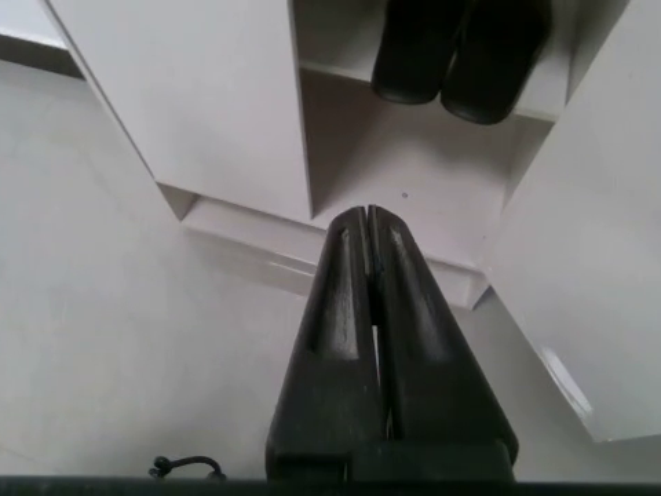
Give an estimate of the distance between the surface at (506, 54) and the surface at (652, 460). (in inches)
23.1 in
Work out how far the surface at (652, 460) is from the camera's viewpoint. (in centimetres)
61.6 cm
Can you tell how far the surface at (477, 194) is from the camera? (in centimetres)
66.0 cm
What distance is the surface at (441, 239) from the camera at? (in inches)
25.6 in
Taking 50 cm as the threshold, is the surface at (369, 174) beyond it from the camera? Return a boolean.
true
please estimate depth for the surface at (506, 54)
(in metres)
0.416 m
